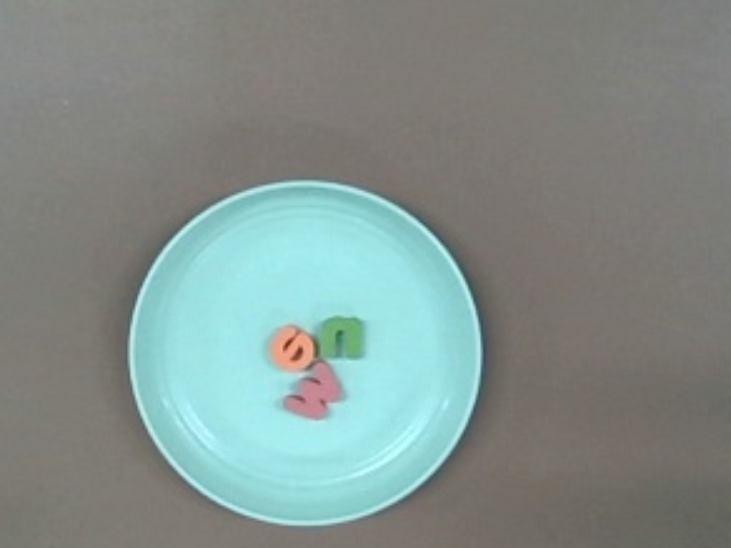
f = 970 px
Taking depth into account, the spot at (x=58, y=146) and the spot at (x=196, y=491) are 22.0 cm apart.
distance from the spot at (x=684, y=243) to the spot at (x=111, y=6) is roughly 35.3 cm
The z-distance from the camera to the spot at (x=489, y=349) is 57.0 cm.
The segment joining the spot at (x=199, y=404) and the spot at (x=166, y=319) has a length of 5.5 cm.
